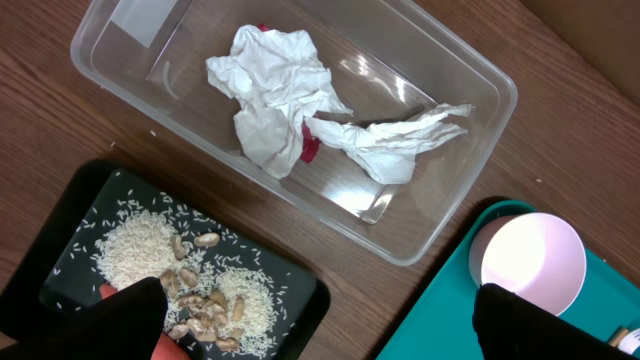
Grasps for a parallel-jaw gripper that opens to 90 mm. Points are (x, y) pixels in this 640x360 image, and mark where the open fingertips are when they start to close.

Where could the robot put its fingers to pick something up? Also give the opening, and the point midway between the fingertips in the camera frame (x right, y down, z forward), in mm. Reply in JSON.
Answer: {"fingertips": [[521, 249], [539, 203]], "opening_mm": 56, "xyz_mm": [236, 52, 365]}

